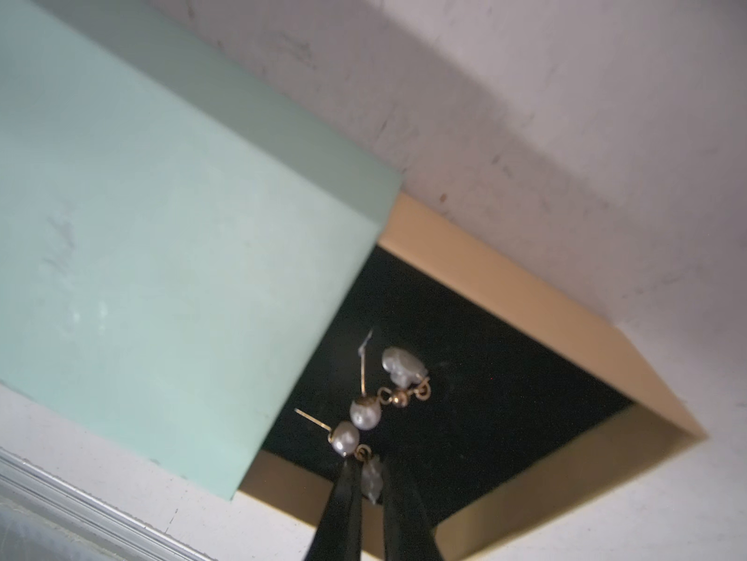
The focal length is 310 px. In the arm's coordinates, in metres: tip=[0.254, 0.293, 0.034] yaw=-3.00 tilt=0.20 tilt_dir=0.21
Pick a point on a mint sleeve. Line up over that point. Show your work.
Mint sleeve: pixel (99, 243)
Where the gripper would land: (362, 433)
Gap right in the picture ≈ -0.048 m
Gap up in the picture ≈ 0.068 m
Picture right, in the arm's axes = (cos(yaw), sin(yaw)) = (cos(-3.00), sin(-3.00)) = (-0.990, -0.141)
Picture up, in the arm's axes = (-sin(yaw), cos(yaw)) = (0.141, -0.990)
Move = gap right × picture right + gap up × picture up = -0.048 × (-0.990, -0.141) + 0.068 × (0.141, -0.990) = (0.057, -0.061) m
Goal = tip + move = (0.254, 0.293) + (0.057, -0.061) = (0.311, 0.232) m
Distance to move = √(0.057² + (-0.061)²) = 0.083 m
Already lined up (within 0.02 m)? 0.083 ≥ 0.02, so no
